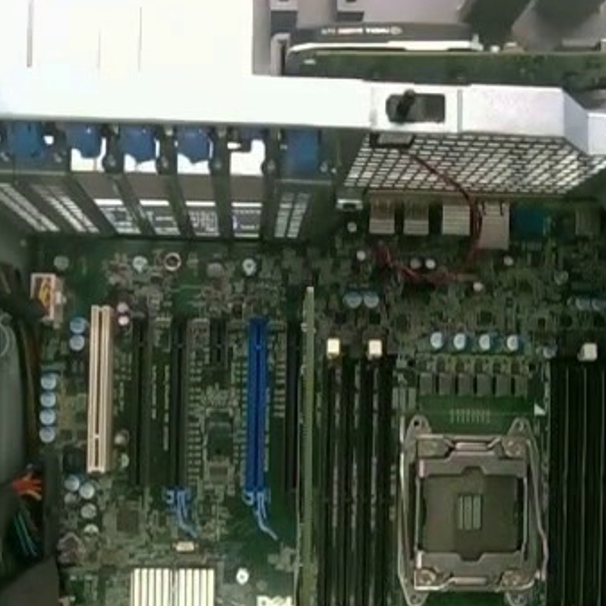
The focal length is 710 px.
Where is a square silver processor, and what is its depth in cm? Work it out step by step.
Location: (472, 536)
Edges: (471, 436), (471, 590)
Size in the image = 590 - 436 = 154 px
True size ≈ 8.2 cm
Depth = focal length · true size / size in the image = 710 · 8.2 / 154 = 37.8 cm
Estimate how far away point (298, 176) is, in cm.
27.2
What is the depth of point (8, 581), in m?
0.292
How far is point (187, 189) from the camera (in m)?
0.290
